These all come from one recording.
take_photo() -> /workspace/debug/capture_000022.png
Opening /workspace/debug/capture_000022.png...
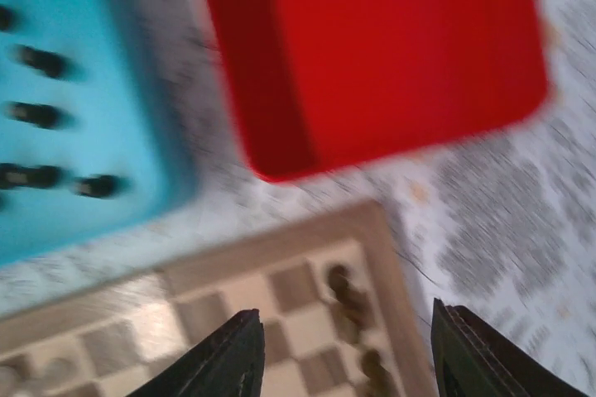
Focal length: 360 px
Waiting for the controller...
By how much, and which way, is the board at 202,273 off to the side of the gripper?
It's 9.5 cm left.
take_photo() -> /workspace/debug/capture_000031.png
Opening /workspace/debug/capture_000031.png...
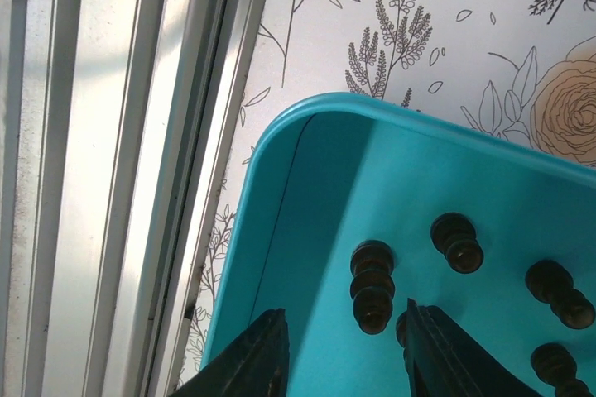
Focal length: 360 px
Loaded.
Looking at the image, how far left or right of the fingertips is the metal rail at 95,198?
That's 10.3 cm left.
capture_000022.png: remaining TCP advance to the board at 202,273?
Around 10.6 cm forward.
